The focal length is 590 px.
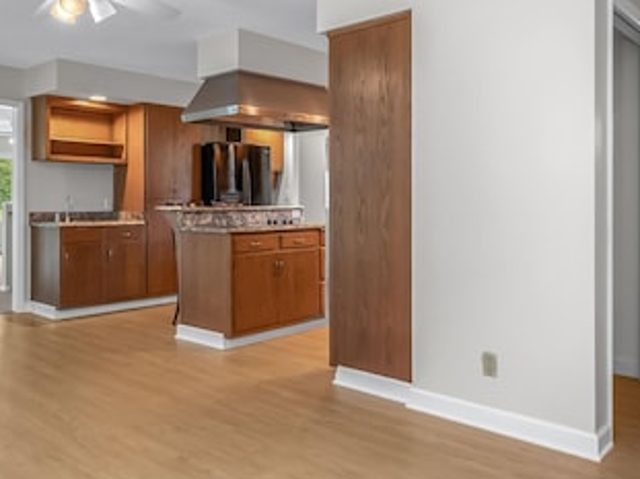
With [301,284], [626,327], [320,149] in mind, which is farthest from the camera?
[320,149]

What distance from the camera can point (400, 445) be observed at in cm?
277

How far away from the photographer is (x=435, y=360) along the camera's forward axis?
3.17m

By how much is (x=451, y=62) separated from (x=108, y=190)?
4768 millimetres

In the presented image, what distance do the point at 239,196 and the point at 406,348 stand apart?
307 centimetres

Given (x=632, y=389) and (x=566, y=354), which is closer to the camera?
(x=566, y=354)

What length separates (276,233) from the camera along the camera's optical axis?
4.78m

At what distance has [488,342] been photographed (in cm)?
295

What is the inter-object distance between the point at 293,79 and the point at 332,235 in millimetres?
1936

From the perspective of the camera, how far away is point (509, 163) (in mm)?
2834

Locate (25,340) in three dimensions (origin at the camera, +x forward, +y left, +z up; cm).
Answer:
(469, 238, -81)

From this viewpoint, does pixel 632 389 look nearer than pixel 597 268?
No

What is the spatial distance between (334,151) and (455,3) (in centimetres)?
108

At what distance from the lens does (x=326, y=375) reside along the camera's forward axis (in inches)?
151

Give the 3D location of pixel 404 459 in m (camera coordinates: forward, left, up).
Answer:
(2.63, -0.36, -0.95)

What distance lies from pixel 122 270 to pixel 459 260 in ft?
13.2

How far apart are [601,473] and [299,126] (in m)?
4.07

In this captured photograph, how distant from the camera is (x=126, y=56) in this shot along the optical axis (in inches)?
214

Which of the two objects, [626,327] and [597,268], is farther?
[626,327]

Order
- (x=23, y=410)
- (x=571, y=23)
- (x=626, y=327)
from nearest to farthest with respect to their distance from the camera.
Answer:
(x=571, y=23), (x=23, y=410), (x=626, y=327)

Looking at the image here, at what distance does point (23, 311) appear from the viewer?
231 inches

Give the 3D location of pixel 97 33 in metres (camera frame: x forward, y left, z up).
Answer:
(4.68, 1.84, 1.70)

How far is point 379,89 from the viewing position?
3.33 metres
